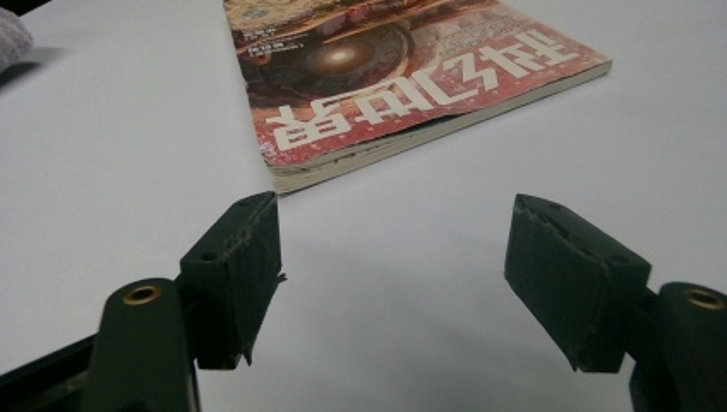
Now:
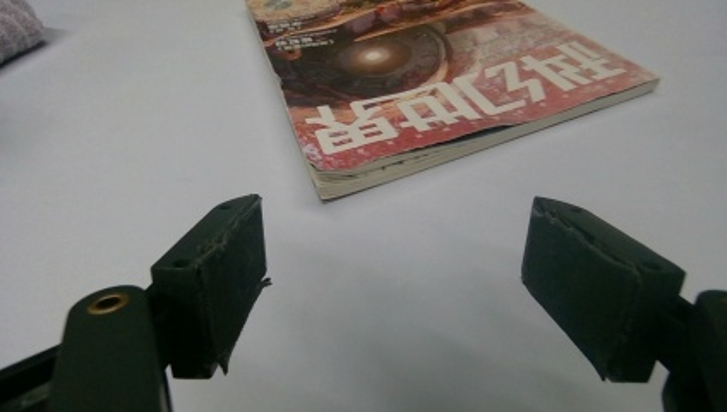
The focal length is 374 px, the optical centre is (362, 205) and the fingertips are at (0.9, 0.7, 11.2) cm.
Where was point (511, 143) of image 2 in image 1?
[464, 131]
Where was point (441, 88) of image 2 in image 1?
[399, 82]
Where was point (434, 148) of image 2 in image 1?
[384, 139]
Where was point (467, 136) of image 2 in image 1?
[417, 126]
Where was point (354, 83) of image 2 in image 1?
[317, 83]
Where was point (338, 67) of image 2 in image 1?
[304, 69]
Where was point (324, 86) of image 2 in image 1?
[288, 88]
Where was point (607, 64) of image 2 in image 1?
[562, 49]
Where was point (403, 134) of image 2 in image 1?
[356, 128]
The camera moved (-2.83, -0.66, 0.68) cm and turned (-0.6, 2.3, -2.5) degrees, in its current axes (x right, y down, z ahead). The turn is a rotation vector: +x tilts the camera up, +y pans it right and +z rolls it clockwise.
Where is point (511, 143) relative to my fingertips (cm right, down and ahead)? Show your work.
In image 1: (464, 131)
Lens distortion: small
Without the rotation = (464, 131) rotated by (0.6, -2.3, 2.5) degrees = (451, 132)
Disparity in x = 451 - 511 = -60 px
Pixels from centre = 451 - 362 = 89 px
Depth = (focal length · move right - pixels from centre · move ahead) / disparity = (374 · (-2.83) - 89 · 0.68) / (-60) = (-1058.42 - 60.52) / (-60) = -1118.94 / (-60) = 18.6 cm
Right of the camera = (x - centre x) · depth / focal length = (511 - 362) · 18.6 / 374 = 7.4 cm
Down from the camera = (y - centre y) · depth / focal length = (143 - 205) · 18.6 / 374 = -3.1 cm
From the fingertips = (right, down, depth) - fingertips = (7.4, -3.1, 18.6) - (0.9, 0.7, 11.2) = (6.5, -3.8, 7.4) cm
Between the fingers? no
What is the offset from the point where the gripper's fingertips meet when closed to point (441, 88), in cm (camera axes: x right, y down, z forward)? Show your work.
In image 1: (399, 82)
Lens distortion: small
Without the rotation = (399, 82) rotated by (0.6, -2.3, 2.5) degrees = (389, 79)
Disparity in x = 389 - 441 = -52 px
Pixels from centre = 389 - 362 = 27 px
Depth = (focal length · move right - pixels from centre · move ahead) / disparity = (374 · (-2.83) - 27 · 0.68) / (-52) = (-1058.42 - 18.36) / (-52) = -1076.78 / (-52) = 20.7 cm
Right of the camera = (x - centre x) · depth / focal length = (441 - 362) · 20.7 / 374 = 4.4 cm
Down from the camera = (y - centre y) · depth / focal length = (88 - 205) · 20.7 / 374 = -6.5 cm
From the fingertips = (right, down, depth) - fingertips = (4.4, -6.5, 20.7) - (0.9, 0.7, 11.2) = (3.5, -7.2, 9.5) cm
Between the fingers? no
